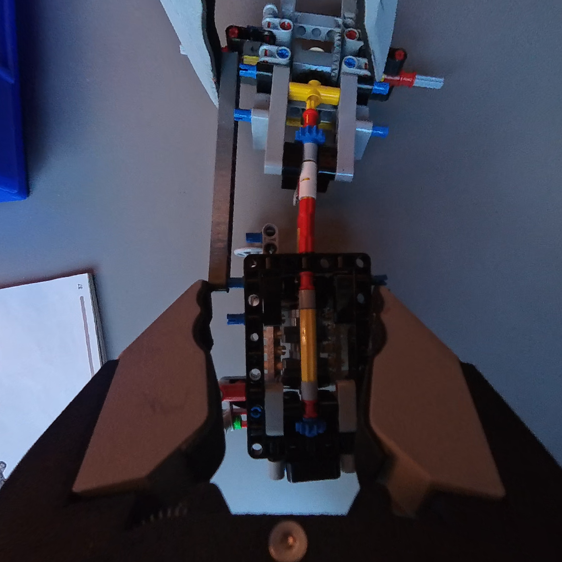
Taking the grey desk seen at (490, 222) as the reference, the point at (100, 194) is farther away by 32 mm.
The long grey beam seen at (222, 180) and the point at (414, 298) differ in depth, and the closer of them is the long grey beam seen at (222, 180).
The depth of the point at (507, 291) is 179 mm.
